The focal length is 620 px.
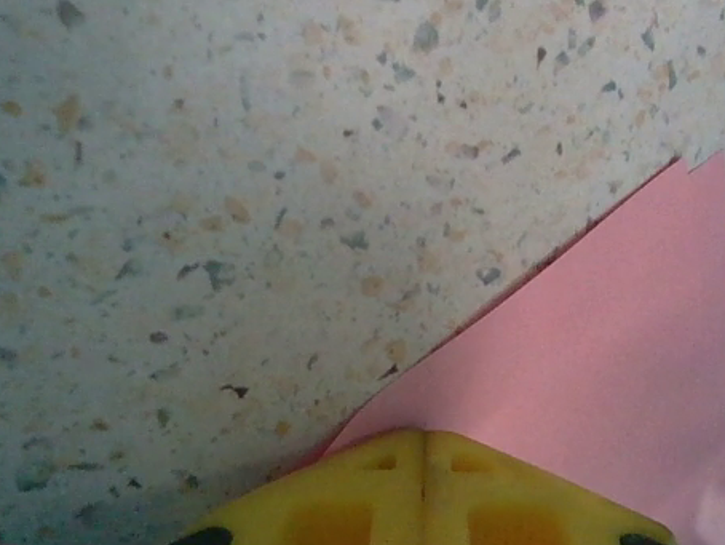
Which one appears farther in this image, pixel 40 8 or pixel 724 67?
pixel 724 67

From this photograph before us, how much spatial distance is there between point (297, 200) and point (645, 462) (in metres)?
0.101

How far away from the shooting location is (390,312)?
8.4 centimetres

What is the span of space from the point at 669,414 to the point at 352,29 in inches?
4.18

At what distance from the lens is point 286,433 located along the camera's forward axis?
0.270 ft

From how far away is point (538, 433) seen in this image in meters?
0.107

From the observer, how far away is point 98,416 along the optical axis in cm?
6.9

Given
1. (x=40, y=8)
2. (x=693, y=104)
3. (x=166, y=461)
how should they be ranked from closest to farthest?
1. (x=40, y=8)
2. (x=166, y=461)
3. (x=693, y=104)

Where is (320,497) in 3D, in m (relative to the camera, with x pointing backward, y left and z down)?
(-0.074, 0.005, 0.026)

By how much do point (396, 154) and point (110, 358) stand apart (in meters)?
0.039

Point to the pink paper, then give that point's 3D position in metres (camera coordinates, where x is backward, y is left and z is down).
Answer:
[629,354], at (-0.114, -0.050, 0.015)

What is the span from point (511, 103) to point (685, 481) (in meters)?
0.108

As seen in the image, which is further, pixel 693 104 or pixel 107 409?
pixel 693 104

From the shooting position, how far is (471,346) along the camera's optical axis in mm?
93

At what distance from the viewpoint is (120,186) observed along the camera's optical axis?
0.205 feet

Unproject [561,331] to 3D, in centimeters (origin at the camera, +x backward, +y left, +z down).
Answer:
(-10.2, -3.3, 1.0)

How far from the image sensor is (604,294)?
4.11 inches

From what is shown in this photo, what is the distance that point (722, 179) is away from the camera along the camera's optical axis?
111 millimetres
